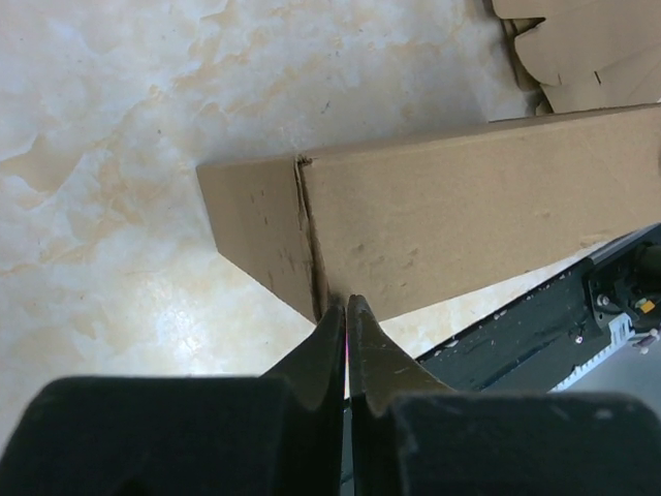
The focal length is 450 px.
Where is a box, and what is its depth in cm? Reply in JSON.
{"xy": [404, 221], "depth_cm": 15.9}
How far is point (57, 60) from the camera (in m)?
0.258
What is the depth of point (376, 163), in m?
0.153
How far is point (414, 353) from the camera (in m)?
0.403
